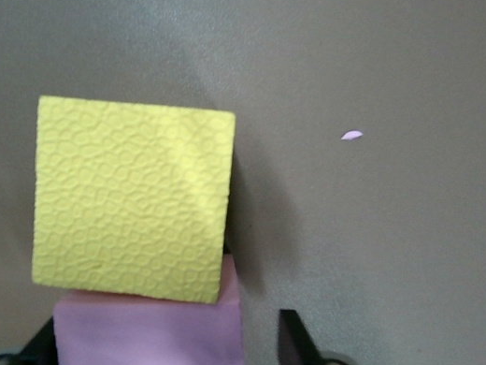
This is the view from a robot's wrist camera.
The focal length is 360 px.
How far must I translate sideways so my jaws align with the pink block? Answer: Left: 0.7cm
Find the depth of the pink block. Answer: 12.0cm
